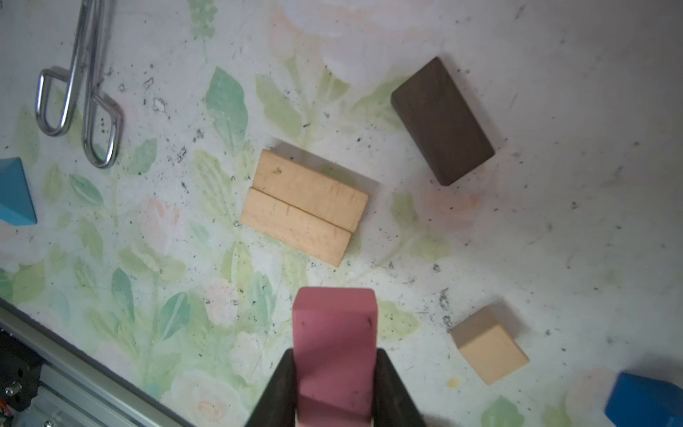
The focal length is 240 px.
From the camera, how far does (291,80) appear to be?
0.158m

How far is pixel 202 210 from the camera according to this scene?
186 millimetres

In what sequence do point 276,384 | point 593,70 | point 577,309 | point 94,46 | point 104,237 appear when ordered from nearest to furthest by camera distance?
point 276,384 → point 593,70 → point 577,309 → point 94,46 → point 104,237

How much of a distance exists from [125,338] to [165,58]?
22.9cm

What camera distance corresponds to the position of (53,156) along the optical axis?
0.203 metres

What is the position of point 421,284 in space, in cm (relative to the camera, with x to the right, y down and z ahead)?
(6.0, 3.8, 16.6)

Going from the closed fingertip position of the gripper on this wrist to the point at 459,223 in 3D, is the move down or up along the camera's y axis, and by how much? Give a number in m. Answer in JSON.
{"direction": "up", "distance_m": 0.052}

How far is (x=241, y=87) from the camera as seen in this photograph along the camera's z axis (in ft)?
0.539

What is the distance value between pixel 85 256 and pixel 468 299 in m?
0.319

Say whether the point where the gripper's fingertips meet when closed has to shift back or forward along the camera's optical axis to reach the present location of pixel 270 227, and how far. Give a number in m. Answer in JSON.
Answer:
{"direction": "forward", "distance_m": 0.068}

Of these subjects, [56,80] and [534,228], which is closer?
[534,228]

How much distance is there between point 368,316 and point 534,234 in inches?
5.25

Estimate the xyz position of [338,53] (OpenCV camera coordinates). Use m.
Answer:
(0.002, -0.101, 0.150)

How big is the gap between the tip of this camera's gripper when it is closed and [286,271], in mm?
96

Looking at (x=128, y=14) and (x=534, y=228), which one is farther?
(x=128, y=14)

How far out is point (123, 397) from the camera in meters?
0.243

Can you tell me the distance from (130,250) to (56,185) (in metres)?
0.084

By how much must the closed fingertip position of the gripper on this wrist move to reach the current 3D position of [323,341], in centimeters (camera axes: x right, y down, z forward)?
(-0.3, -1.4, -1.2)

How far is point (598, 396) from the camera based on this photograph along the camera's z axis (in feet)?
0.516

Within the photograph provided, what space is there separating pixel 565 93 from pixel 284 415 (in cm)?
19.7

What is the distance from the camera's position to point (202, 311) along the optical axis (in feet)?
0.663

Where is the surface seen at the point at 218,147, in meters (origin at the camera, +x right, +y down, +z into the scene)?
(-0.084, -0.053, 0.175)

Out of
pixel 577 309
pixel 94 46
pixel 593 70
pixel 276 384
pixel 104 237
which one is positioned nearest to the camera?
pixel 276 384

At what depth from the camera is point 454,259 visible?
159mm

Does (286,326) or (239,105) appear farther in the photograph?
(286,326)

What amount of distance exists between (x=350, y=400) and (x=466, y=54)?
6.86 inches

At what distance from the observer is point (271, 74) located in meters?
0.159
